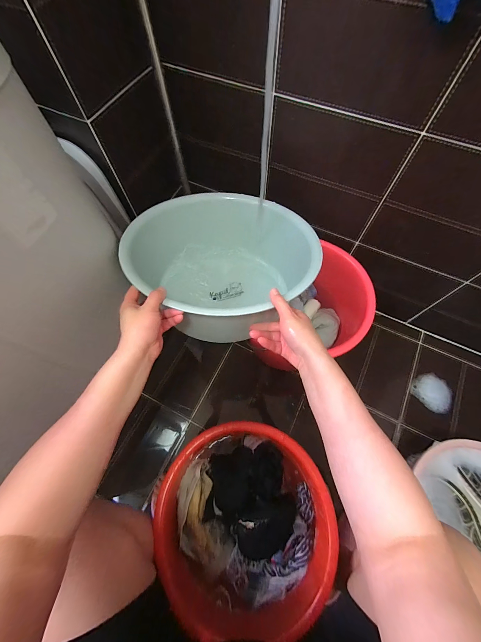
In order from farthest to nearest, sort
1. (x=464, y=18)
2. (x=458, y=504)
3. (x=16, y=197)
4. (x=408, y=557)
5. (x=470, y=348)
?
(x=470, y=348), (x=458, y=504), (x=464, y=18), (x=16, y=197), (x=408, y=557)

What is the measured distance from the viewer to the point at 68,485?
28.4 cm

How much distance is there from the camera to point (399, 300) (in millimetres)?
937

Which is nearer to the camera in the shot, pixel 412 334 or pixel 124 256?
pixel 124 256

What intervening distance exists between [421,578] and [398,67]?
69.5 centimetres

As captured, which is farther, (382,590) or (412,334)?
(412,334)

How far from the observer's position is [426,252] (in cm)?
66.0

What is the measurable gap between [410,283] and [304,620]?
920mm

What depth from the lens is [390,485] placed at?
27.9cm

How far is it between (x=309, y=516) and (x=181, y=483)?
0.933 feet

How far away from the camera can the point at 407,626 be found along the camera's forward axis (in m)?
0.21

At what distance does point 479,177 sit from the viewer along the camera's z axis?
51.3cm

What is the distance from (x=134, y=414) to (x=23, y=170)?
0.76 metres

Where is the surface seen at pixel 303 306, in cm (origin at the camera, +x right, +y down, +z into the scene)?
(19.9, -4.7, 81.1)

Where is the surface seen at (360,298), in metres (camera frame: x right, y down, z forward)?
(0.324, -0.062, 0.692)

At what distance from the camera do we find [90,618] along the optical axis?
13.24 inches

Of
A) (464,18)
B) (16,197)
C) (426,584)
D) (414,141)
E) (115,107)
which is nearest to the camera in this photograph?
(426,584)

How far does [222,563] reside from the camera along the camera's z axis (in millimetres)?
527

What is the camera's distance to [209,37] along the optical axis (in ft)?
1.72

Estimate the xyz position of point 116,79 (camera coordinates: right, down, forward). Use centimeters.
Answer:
(-24.8, -48.5, 51.1)

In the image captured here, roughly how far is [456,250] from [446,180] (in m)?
0.18

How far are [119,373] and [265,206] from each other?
489 mm

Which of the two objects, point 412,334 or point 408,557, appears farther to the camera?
point 412,334
